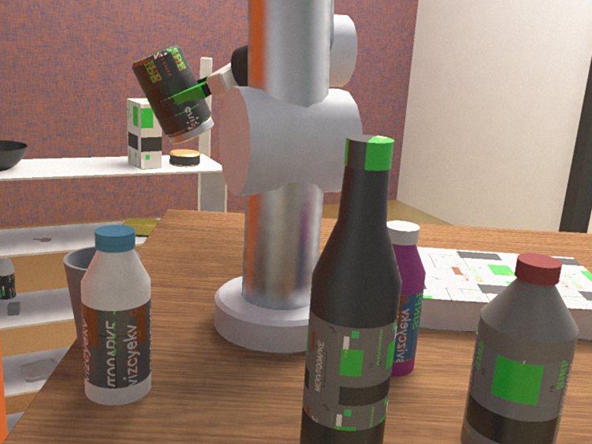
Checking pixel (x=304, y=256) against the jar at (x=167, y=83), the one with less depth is pixel (x=304, y=256).
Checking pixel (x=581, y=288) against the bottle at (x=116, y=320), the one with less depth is the bottle at (x=116, y=320).
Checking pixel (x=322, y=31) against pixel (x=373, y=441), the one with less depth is pixel (x=373, y=441).
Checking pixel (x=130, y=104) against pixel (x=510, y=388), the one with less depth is pixel (x=510, y=388).
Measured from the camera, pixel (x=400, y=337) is 56.5 cm away.
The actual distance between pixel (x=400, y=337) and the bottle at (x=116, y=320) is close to 24.3 cm.
